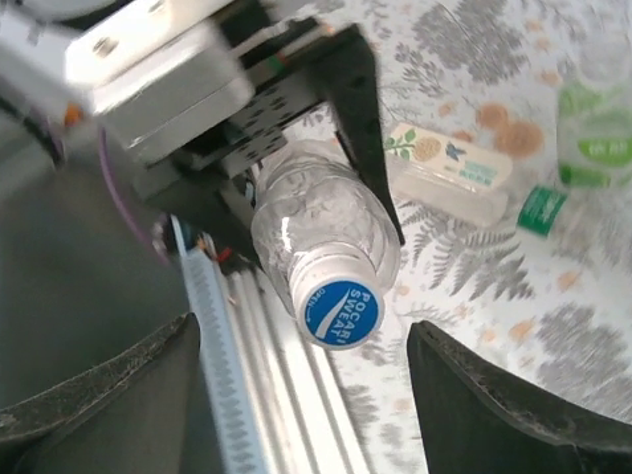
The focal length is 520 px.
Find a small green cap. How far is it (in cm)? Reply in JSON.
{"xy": [541, 208], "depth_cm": 43.1}
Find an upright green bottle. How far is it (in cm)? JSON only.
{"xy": [600, 113], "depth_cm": 36.4}
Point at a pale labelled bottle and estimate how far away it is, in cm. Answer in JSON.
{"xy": [452, 172], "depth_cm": 45.6}
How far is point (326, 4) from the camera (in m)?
0.71
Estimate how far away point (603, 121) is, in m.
0.37
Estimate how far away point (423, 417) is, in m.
0.13
